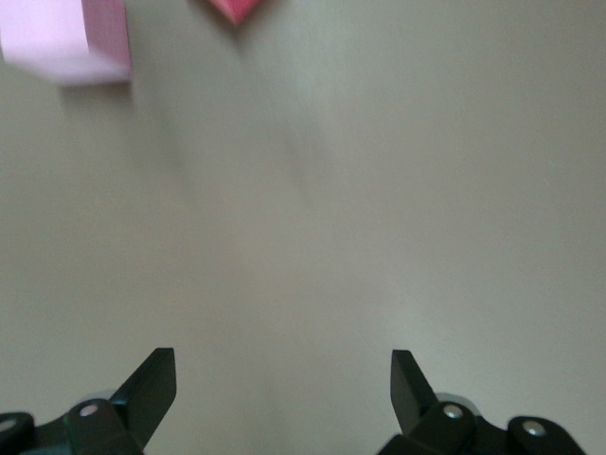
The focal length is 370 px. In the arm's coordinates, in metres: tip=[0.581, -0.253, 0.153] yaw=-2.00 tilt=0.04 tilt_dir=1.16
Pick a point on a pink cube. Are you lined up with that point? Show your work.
Pink cube: pixel (70, 42)
Spot straight below the gripper: (301, 286)
Error right in the image ≈ -0.154 m
Error up in the image ≈ 0.188 m
Image right, in the arm's axes = (cos(yaw), sin(yaw)) = (cos(-2.00), sin(-2.00)) = (-0.416, -0.909)
Image up, in the arm's axes = (-sin(yaw), cos(yaw)) = (0.909, -0.416)
Move = error right · image right + error up · image up = -0.154 · (-0.416, -0.909) + 0.188 · (0.909, -0.416) = (0.235, 0.062) m
Target = tip + move = (0.581, -0.253) + (0.235, 0.062) = (0.816, -0.191) m
Length of the move = √(0.235² + 0.062²) = 0.243 m
Lined up (within 0.02 m)? 0.243 ≥ 0.02, so no
